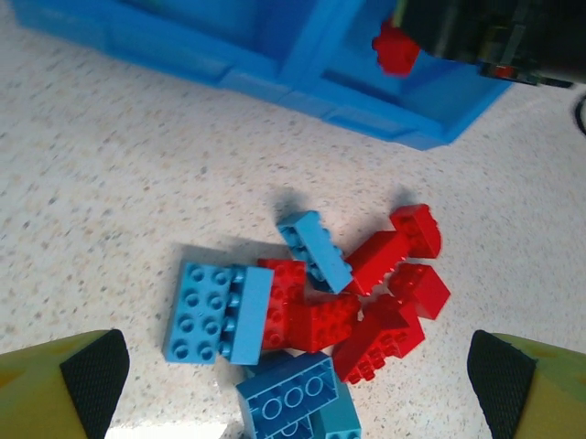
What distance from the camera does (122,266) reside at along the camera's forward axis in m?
0.23

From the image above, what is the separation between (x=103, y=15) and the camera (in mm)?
181

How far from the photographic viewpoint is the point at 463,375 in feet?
1.22

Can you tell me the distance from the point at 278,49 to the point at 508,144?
338mm

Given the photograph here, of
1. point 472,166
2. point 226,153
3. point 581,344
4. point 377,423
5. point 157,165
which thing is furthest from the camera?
point 581,344

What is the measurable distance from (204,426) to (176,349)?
7.1 centimetres

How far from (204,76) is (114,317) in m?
0.17

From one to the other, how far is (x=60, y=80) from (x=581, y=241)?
632mm

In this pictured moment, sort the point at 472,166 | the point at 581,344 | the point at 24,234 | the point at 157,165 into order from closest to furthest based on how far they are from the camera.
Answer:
the point at 24,234 < the point at 157,165 < the point at 472,166 < the point at 581,344

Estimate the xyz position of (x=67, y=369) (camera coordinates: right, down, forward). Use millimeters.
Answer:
(-45, 30, 71)

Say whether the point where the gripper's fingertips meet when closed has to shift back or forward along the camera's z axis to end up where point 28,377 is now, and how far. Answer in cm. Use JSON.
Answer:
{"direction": "back", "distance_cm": 2.7}

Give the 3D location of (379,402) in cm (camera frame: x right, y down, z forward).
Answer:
(7.8, 16.5, 31.7)

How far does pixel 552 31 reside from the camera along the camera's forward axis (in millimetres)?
167

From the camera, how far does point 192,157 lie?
254 millimetres

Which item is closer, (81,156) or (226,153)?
(81,156)

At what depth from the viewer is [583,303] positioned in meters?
0.49

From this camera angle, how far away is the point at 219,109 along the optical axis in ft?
0.87

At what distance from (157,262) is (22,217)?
81 mm

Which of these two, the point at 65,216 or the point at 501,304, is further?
the point at 501,304

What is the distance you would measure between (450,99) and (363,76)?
81 millimetres

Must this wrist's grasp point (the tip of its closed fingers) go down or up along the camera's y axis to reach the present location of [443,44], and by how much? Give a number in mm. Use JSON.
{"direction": "up", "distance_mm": 129}

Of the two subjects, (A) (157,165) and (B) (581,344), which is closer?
(A) (157,165)

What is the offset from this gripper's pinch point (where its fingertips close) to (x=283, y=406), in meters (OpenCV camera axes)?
(-0.008, 0.089, 0.139)

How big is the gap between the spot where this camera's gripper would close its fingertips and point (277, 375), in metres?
0.15

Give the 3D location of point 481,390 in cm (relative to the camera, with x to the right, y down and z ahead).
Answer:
(4.7, 4.3, 8.7)

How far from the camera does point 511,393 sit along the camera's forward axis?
76mm

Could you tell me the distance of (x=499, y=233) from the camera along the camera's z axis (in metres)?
0.41
